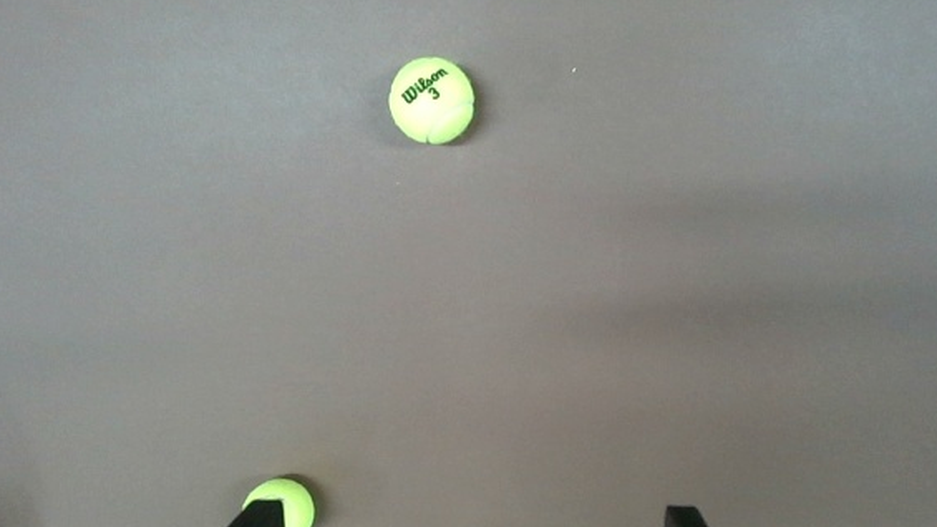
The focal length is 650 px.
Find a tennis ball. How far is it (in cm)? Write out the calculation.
Position in the image: (432, 93)
Edge pixels: (388, 101), (473, 101)
Size in the image = 473 - 388 = 85 px
Actual size ≈ 6.7 cm
Distance from the camera = focal length * actual size / size in the image = 650 * 6.7 / 85 = 51.2 cm
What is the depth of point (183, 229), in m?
0.588
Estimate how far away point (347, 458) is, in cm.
64.4
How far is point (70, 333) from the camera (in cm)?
61.4
